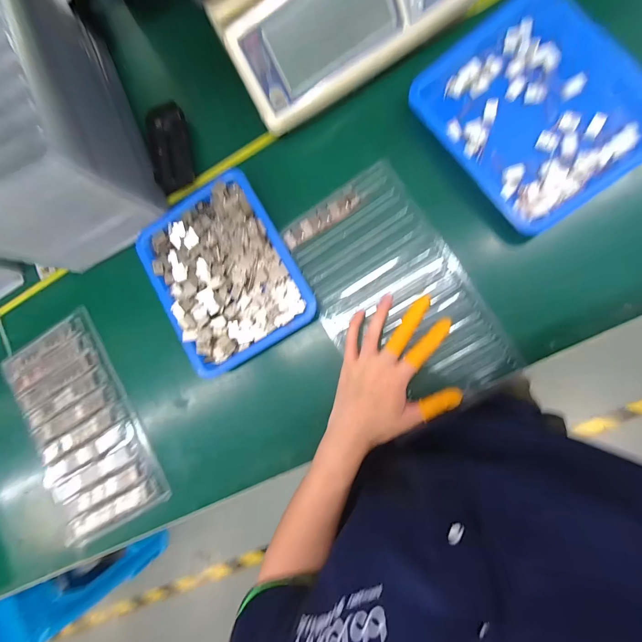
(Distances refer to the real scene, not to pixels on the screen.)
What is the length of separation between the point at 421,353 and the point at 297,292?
16.1 cm

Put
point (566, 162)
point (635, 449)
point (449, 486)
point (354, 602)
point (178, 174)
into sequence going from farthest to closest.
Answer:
point (635, 449), point (178, 174), point (566, 162), point (449, 486), point (354, 602)

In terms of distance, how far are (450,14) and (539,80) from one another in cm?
12.1

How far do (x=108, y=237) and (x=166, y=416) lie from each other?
0.28m

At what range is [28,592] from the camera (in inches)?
30.81

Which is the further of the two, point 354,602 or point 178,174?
point 178,174

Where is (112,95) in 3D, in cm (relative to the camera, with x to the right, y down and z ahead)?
(-26.6, -28.7, 37.5)

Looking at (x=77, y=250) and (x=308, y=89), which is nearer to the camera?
(x=308, y=89)

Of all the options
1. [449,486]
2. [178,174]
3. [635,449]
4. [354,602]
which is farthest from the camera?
[635,449]

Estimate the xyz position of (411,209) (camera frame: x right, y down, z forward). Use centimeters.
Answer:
(10.6, -13.1, 34.5)

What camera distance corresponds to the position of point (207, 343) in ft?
1.21

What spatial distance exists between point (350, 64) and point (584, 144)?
267mm

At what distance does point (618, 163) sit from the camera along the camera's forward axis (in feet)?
1.00

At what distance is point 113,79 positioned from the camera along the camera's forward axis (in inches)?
15.46

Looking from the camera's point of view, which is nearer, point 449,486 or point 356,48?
point 449,486

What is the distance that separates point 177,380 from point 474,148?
46.4 cm

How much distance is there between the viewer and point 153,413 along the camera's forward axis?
0.41 metres

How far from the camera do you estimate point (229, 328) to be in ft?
1.21

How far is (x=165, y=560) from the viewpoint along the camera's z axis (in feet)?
5.61

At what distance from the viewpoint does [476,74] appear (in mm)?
334

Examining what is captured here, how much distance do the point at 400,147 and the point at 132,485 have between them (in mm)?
553

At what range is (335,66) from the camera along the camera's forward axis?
0.34 m

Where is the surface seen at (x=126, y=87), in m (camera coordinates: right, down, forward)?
(-0.276, -0.331, 0.418)
